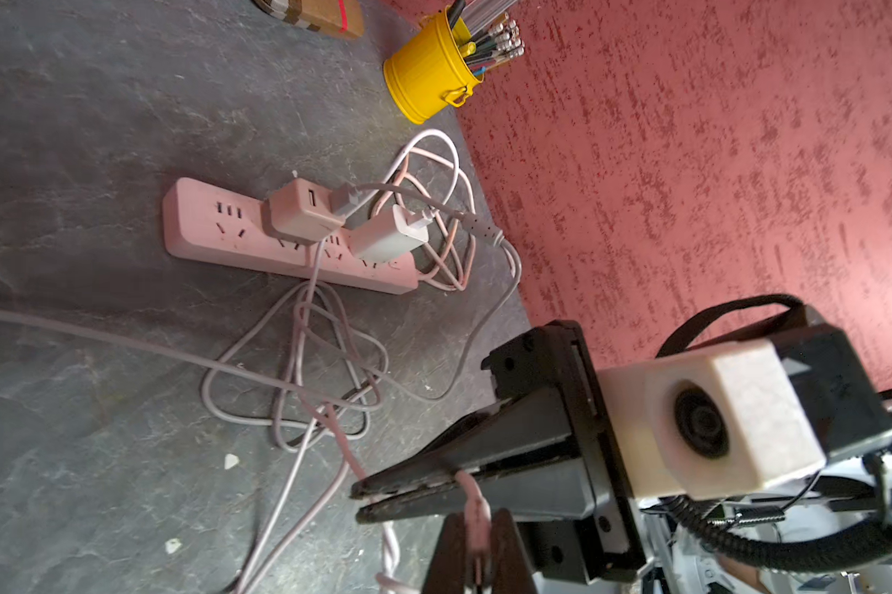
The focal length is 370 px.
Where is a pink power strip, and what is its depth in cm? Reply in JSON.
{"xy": [213, 231], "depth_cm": 24.4}
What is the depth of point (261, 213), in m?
0.277
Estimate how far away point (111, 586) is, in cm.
18.3
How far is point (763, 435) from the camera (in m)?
0.086
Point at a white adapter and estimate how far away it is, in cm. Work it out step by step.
Pixel: (394, 231)
Edges: (380, 213), (403, 253)
Apparent size = sqrt((403 - 380)^2 + (253 - 213)^2) = 46 px
Physical size: about 4.1 cm
Depth = focal length * physical size / apparent size = 370 * 4.1 / 46 = 33.0 cm
